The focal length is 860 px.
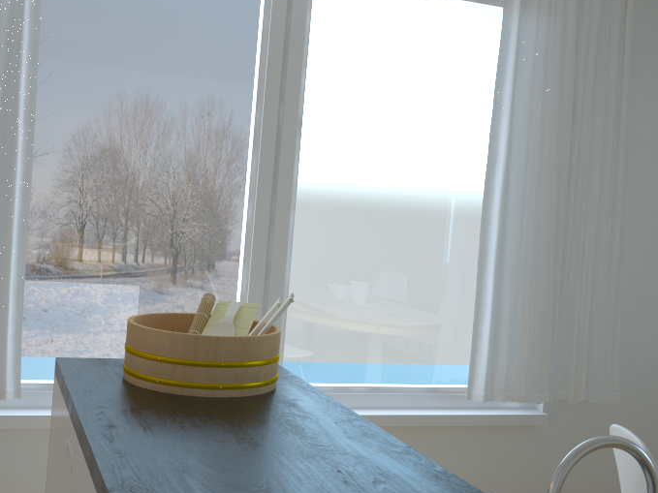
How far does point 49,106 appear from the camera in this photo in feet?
10.5

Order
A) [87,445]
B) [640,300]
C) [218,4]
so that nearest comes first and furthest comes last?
1. [87,445]
2. [218,4]
3. [640,300]

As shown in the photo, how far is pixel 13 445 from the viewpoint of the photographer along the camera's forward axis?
316 cm

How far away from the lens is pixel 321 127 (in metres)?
3.63

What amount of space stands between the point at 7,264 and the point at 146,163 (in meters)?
0.68

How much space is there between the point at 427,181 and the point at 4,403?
1990 millimetres

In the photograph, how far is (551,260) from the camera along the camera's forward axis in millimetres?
3854

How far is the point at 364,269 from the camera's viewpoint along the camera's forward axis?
375 cm

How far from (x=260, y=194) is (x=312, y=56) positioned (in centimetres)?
63

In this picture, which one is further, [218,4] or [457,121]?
[457,121]

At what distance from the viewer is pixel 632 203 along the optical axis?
4.15 meters

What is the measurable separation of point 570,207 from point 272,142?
1394mm

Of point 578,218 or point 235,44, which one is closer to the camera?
point 235,44

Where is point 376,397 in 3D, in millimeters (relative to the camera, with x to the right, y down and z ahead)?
(205, 657, 3780)

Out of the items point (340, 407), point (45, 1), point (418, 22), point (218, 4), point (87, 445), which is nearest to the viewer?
point (87, 445)

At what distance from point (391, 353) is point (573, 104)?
4.58 feet

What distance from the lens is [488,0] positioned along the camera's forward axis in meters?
3.87

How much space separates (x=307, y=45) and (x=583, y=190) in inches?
56.1

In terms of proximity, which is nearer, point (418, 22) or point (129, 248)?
point (129, 248)

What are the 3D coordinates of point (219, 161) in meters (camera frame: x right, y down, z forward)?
(-0.45, -0.35, 3.47)

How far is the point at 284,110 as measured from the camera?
3.53 metres

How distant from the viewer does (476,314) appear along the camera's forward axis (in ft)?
12.6

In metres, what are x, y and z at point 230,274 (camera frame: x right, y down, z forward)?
(-0.41, 0.12, 3.53)
